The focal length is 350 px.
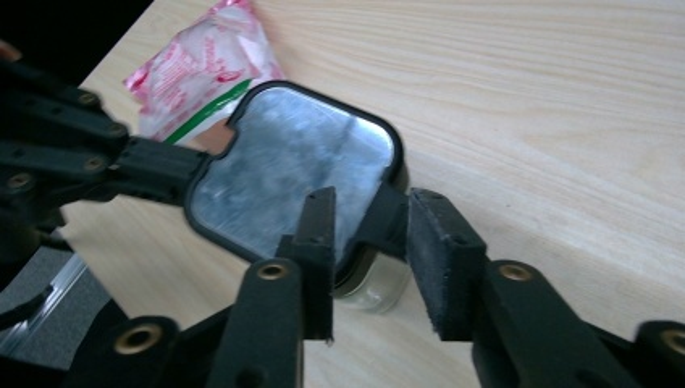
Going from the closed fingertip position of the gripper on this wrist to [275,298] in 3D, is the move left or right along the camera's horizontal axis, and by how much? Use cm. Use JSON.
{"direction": "left", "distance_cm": 2.1}

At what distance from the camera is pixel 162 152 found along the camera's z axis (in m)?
0.148

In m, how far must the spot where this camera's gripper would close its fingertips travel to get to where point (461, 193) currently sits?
0.120

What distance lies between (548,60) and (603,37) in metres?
0.034

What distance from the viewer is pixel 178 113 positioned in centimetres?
25.9

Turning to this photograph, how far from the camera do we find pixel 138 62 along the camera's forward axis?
1.370 ft

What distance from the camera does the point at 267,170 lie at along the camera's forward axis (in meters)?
0.147

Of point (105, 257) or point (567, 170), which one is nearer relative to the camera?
point (567, 170)

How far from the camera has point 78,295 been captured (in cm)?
114.5

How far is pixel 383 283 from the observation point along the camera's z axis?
206 mm

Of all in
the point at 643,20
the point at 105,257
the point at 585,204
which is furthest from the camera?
the point at 105,257

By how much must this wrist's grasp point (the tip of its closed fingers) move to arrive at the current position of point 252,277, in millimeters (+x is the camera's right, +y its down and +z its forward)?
(-26, 10, -43)

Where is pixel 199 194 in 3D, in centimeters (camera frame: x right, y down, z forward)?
(-5.8, 0.0, 14.4)

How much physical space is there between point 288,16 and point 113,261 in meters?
0.277

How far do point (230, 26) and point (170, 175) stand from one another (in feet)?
0.618

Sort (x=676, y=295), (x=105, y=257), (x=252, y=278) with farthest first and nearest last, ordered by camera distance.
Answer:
1. (x=105, y=257)
2. (x=676, y=295)
3. (x=252, y=278)

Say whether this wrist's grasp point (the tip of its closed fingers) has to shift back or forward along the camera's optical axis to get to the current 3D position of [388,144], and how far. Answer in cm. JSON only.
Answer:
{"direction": "forward", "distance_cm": 2.7}

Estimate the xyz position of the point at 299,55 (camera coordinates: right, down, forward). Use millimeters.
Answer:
(-38, -126, 319)

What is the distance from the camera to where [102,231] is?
0.313 metres

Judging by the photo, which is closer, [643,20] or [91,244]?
[643,20]

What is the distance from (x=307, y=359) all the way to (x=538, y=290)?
170mm

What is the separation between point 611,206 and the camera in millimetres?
183

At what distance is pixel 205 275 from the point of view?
0.836 feet

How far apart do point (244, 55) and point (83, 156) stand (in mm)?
150

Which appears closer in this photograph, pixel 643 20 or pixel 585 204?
pixel 585 204

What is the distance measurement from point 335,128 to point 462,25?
0.186 metres

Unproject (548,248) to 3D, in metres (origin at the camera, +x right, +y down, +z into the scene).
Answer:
(0.110, 0.029, 0.185)
